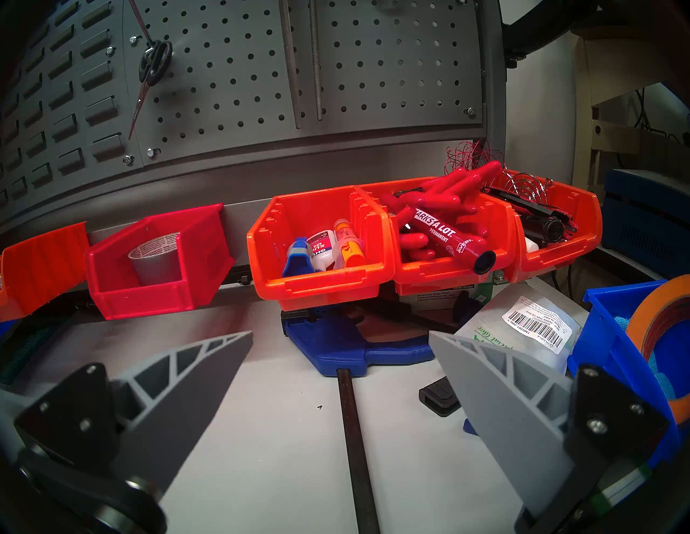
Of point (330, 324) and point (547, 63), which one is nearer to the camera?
point (330, 324)

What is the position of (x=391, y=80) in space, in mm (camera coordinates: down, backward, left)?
(-227, -300, -63)

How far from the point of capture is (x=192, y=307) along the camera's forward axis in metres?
0.219

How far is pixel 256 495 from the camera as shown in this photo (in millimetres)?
159

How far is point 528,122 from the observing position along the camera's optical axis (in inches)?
17.32

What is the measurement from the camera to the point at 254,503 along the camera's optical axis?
15.4 cm

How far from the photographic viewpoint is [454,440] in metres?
0.182

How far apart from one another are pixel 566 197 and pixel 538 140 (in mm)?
336

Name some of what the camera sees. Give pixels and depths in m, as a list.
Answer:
- blue clamp [335, 357]: 0.248 m

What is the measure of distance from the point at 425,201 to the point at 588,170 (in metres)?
0.500

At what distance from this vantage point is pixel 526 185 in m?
0.274

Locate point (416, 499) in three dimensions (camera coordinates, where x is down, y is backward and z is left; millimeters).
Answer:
(155, -148, -50)

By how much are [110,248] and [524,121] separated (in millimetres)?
668

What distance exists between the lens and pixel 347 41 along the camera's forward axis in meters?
0.276

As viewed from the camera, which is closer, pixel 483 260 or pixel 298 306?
pixel 483 260

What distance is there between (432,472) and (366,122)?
36.1 cm

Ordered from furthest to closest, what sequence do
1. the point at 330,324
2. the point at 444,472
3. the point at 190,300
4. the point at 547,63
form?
the point at 547,63
the point at 330,324
the point at 190,300
the point at 444,472

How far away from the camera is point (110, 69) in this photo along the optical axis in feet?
0.813
